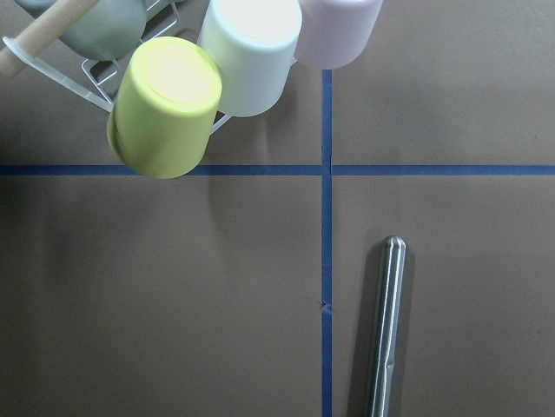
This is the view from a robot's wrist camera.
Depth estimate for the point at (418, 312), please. About 39.2 cm
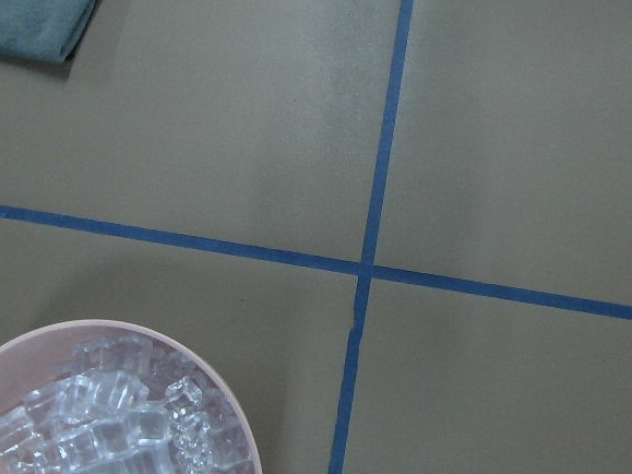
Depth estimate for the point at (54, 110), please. About 41.0 cm
